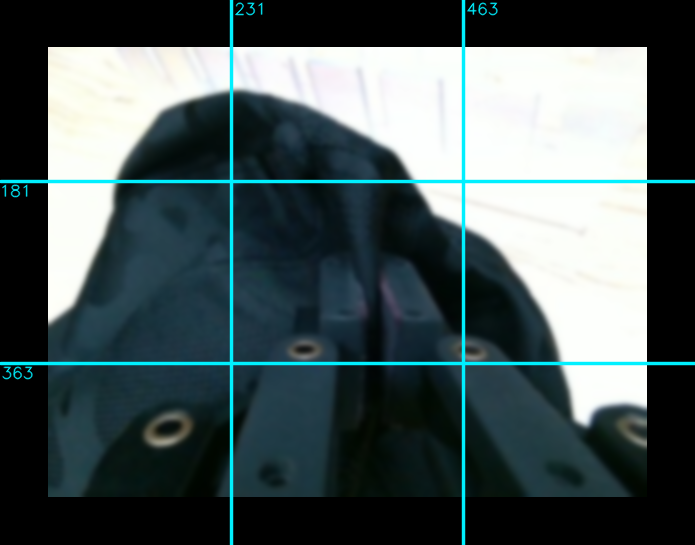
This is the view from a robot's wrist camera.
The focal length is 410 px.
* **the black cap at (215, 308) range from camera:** 3.7 inches
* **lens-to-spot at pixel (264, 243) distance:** 4.6 inches
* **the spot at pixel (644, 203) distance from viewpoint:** 8.0 inches
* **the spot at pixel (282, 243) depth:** 4.5 inches
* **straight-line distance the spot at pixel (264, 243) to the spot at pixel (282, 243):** 0.2 inches
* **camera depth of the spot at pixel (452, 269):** 4.4 inches
